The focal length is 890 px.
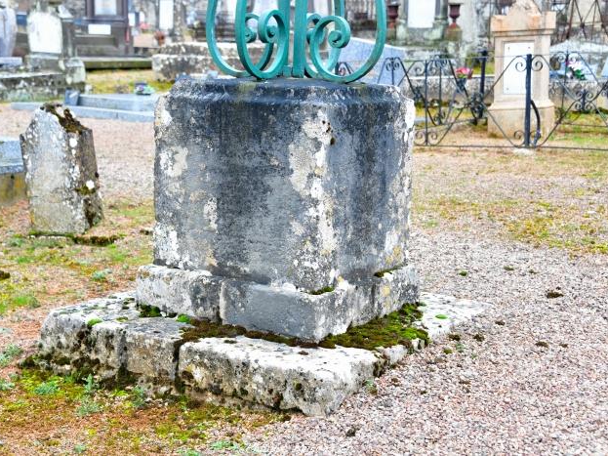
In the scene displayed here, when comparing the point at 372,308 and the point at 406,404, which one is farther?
the point at 372,308

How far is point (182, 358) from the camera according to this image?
362cm

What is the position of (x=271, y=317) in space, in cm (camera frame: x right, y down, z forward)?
(-14, 38, 377)

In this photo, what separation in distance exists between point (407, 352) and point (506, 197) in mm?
4987

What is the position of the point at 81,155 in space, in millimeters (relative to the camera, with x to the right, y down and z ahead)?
(-1722, -559, 6894)

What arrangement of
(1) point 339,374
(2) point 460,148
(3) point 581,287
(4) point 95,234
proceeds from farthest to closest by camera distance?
(2) point 460,148
(4) point 95,234
(3) point 581,287
(1) point 339,374

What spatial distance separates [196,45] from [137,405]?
16.9 m

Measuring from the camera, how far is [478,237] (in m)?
6.85

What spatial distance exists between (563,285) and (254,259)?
237 cm

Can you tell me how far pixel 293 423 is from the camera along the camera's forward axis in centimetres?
333

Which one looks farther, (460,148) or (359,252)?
(460,148)

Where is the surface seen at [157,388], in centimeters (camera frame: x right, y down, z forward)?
(-60, 66, 367)

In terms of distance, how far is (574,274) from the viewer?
5665 mm

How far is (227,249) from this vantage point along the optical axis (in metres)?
3.90

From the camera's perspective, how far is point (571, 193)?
8722 mm

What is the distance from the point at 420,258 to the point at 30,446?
140 inches

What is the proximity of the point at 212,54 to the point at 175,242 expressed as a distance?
0.87 metres

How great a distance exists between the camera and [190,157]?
394 cm

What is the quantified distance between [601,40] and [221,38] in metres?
9.52

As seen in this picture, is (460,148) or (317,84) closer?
(317,84)

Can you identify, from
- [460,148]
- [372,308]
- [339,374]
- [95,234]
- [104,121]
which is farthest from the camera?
[104,121]

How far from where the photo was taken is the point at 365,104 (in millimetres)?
3838

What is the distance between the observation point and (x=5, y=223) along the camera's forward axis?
7.47 metres
